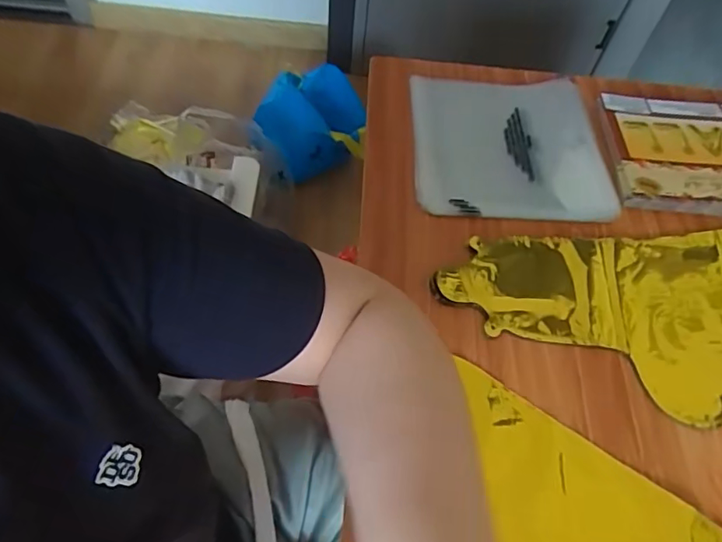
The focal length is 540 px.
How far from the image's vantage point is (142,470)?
0.909ft

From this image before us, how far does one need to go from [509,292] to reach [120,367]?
0.353 metres

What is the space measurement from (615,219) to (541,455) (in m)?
0.276

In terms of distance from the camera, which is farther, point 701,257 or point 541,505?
point 701,257

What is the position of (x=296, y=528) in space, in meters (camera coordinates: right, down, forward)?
(-0.074, 0.292, 0.609)

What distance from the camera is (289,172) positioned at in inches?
56.65

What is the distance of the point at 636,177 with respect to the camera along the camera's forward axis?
57.0 cm

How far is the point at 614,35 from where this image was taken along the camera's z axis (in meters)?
1.630

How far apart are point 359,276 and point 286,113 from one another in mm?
1088

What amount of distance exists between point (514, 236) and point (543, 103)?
7.79 inches

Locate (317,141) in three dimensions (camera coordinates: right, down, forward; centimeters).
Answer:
(-11.1, -33.2, 137.7)

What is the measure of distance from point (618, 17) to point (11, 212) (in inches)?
70.14

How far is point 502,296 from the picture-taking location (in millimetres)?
497

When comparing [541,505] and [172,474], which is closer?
[172,474]

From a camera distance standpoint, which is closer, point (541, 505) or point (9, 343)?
point (9, 343)

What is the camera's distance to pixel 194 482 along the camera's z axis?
32.7 cm

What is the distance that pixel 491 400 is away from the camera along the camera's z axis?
445mm

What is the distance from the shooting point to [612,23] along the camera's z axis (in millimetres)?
1604

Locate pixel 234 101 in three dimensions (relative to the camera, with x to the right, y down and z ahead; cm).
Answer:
(-41.5, -55.6, 176.3)

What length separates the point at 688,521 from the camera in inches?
15.87

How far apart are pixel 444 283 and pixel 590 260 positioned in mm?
158

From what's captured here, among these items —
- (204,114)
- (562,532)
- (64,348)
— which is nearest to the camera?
(64,348)

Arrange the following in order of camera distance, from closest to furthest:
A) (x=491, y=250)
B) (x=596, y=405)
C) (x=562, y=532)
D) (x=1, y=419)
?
(x=1, y=419), (x=562, y=532), (x=596, y=405), (x=491, y=250)
